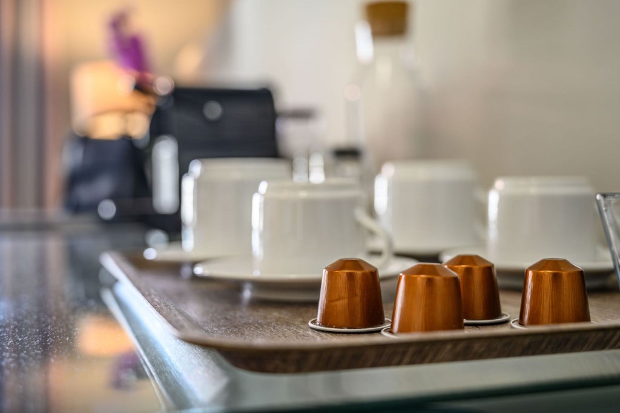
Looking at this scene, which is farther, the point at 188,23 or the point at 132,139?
the point at 188,23

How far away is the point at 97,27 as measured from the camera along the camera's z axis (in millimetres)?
3896

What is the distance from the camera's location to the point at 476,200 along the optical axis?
818 millimetres

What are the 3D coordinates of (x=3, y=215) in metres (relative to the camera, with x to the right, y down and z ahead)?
(-0.84, 0.03, 2.02)

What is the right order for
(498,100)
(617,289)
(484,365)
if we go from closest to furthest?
(484,365) < (617,289) < (498,100)

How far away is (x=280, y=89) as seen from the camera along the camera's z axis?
2.28 meters

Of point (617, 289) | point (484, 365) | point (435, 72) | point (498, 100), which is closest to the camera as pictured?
point (484, 365)

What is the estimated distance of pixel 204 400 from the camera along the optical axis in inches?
13.1

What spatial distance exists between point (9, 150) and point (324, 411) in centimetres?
374

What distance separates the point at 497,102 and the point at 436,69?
205 mm

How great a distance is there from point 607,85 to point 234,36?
7.57ft

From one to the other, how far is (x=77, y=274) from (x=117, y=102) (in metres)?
2.54

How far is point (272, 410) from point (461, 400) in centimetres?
9

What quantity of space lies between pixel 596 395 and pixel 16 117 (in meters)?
3.80

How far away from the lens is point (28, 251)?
1.16m

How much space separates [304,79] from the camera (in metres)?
2.00

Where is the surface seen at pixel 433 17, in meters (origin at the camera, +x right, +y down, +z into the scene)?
(0.21, -0.32, 1.23)

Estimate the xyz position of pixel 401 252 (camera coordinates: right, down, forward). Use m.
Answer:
(0.10, 0.05, 0.80)

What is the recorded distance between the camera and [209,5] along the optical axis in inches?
156

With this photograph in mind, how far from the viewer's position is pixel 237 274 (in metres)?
0.59

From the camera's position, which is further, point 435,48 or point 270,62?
point 270,62

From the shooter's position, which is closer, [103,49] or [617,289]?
[617,289]

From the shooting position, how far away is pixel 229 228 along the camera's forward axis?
777mm
